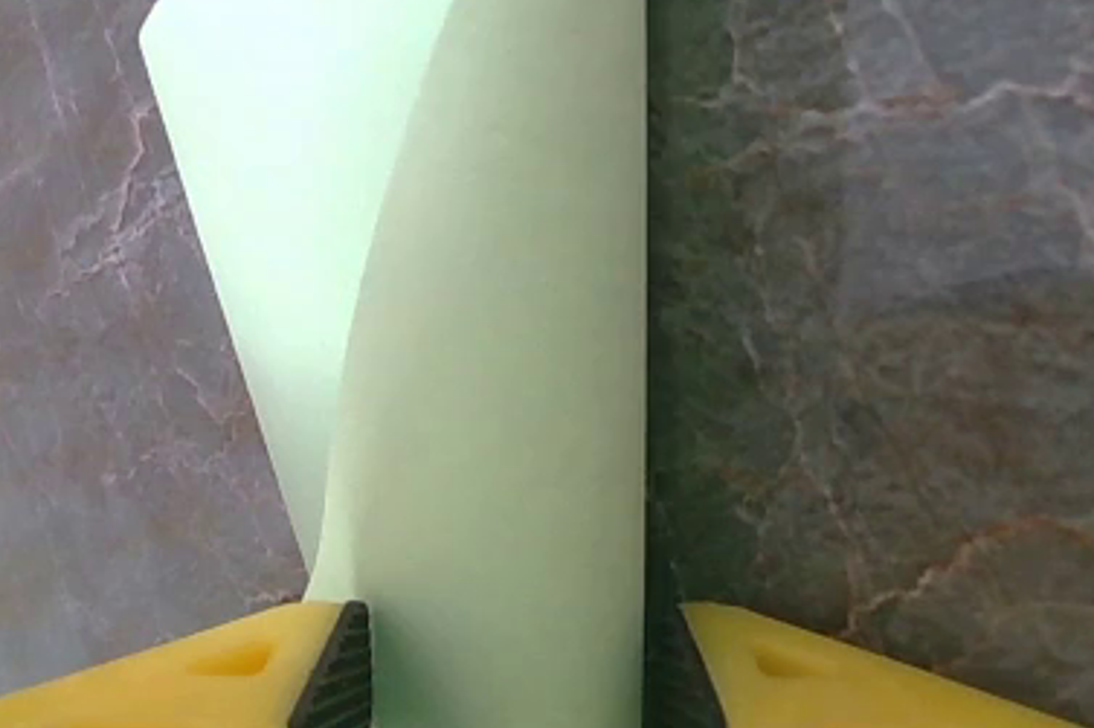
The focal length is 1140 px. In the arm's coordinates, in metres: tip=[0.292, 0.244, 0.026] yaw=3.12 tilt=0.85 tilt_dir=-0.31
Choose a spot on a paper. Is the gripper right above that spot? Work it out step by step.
Paper: pixel (399, 53)
Spot straight below the gripper: (515, 652)
Error right in the picture ~ -0.023 m
Error up in the picture ~ 0.048 m
Picture right, in the arm's axes = (cos(yaw), sin(yaw)) = (cos(3.12), sin(3.12)) = (-1.000, 0.022)
Picture up, in the arm's axes = (-sin(yaw), cos(yaw)) = (-0.022, -1.000)
Move = error right * picture right + error up * picture up = -0.023 * (-1.000, 0.022) + 0.048 * (-0.022, -1.000) = (0.022, -0.049) m
Goal = tip + move = (0.292, 0.244) + (0.022, -0.049) = (0.314, 0.195) m
Distance to move = sqrt(0.022**2 + (-0.049)**2) = 0.054 m
Lined up (within 0.02 m)? 0.054 >= 0.02, so no
